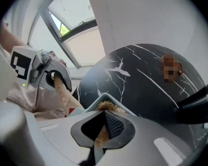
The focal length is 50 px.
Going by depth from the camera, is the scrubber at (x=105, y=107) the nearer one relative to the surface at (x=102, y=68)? Yep.
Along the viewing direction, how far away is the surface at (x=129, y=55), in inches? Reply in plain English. The range from the camera to the surface at (x=129, y=55) is 7.8in.
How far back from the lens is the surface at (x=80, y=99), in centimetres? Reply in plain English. The surface at (x=80, y=99) is at a depth of 14.7cm.
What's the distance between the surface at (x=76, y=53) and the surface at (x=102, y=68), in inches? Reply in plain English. Measured point to point, the surface at (x=76, y=53) and the surface at (x=102, y=68) are 47.3in apart.
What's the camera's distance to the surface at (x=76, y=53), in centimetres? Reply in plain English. Looking through the camera, the surface at (x=76, y=53) is about 102.9cm away.
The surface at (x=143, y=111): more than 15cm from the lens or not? Nope.
